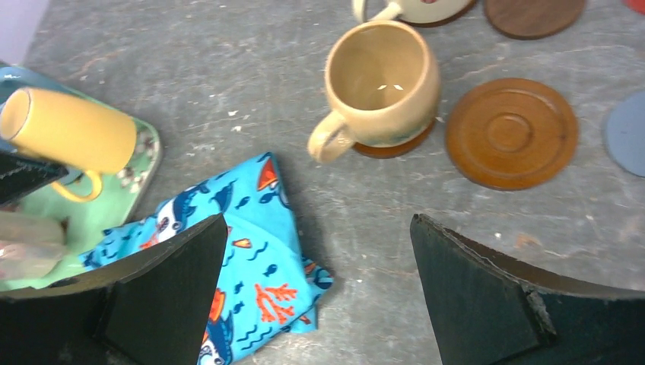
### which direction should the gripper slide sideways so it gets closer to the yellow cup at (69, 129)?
Left.

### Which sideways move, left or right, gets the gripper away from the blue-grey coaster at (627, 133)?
Left.

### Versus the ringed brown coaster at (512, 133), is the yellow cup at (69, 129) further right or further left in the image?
Left.

